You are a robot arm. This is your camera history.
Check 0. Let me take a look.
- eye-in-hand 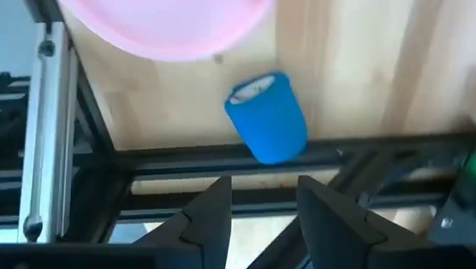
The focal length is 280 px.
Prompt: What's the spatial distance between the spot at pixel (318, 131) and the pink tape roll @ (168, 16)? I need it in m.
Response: The spot at pixel (318, 131) and the pink tape roll @ (168, 16) sit about 0.170 metres from each other.

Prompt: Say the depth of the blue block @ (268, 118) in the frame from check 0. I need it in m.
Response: From the lens, the blue block @ (268, 118) in the frame from check 0 is about 0.194 metres away.

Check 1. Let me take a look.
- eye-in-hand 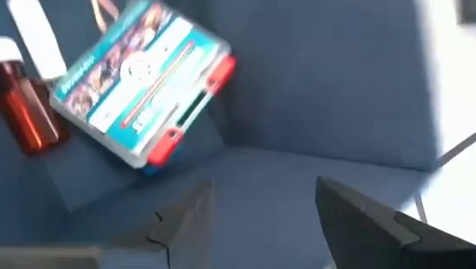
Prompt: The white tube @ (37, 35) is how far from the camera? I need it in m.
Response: Along the camera's viewing axis, the white tube @ (37, 35) is 0.277 metres out.

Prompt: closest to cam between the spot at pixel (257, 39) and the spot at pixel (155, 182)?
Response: In the comparison between the spot at pixel (257, 39) and the spot at pixel (155, 182), the closer to the camera is the spot at pixel (257, 39).

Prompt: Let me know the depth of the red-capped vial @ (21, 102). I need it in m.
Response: Along the camera's viewing axis, the red-capped vial @ (21, 102) is 0.248 metres out.

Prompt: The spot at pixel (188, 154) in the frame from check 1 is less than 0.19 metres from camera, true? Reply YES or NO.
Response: NO

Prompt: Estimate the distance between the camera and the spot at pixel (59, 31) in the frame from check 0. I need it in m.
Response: The z-distance from the camera to the spot at pixel (59, 31) in the frame from check 0 is 0.193 metres.

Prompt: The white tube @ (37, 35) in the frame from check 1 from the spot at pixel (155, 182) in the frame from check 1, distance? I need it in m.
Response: The segment joining the white tube @ (37, 35) in the frame from check 1 and the spot at pixel (155, 182) in the frame from check 1 has a length of 0.189 metres.

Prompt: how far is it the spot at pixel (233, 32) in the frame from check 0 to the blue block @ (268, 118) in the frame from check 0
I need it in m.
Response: The straight-line distance between the spot at pixel (233, 32) in the frame from check 0 and the blue block @ (268, 118) in the frame from check 0 is 0.093 metres.

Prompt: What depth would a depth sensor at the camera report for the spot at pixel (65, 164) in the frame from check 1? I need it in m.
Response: The z-distance from the camera to the spot at pixel (65, 164) in the frame from check 1 is 0.288 metres.

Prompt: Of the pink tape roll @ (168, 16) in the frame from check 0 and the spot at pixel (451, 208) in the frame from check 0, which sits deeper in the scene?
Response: Looking at the pink tape roll @ (168, 16) in the frame from check 0 and the spot at pixel (451, 208) in the frame from check 0, the one further back is the spot at pixel (451, 208) in the frame from check 0.

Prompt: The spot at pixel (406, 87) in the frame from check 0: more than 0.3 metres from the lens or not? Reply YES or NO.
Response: NO

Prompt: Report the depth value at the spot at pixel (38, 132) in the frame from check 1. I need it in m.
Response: The spot at pixel (38, 132) in the frame from check 1 sits 0.253 metres from the camera.

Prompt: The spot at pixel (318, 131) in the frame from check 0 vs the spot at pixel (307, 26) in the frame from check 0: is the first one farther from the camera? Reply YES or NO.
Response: YES

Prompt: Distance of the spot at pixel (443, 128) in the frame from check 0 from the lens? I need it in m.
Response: The range from the camera to the spot at pixel (443, 128) in the frame from check 0 is 0.239 metres.

